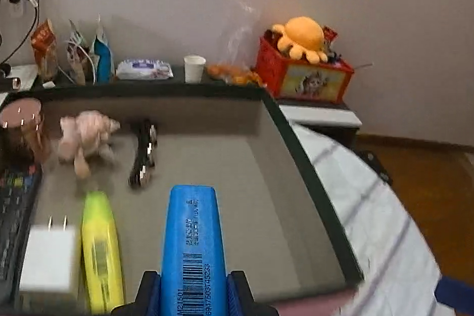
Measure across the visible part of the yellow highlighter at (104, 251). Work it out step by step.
Real size: about 2.7 cm
Edges: (82, 254), (119, 249)
Size in pixels = sqrt((119 - 82)^2 + (254 - 249)^2) = 37 px
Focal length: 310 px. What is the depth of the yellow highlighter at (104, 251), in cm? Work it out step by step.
Distance from the camera = focal length * real size / size in pixels = 310 * 2.7 / 37 = 22.6 cm
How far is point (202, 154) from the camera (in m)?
0.312
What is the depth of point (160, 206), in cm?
26.4
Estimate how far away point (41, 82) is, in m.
0.945
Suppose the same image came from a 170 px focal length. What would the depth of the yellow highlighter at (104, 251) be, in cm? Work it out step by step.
Distance from the camera = focal length * real size / size in pixels = 170 * 2.7 / 37 = 12.4 cm
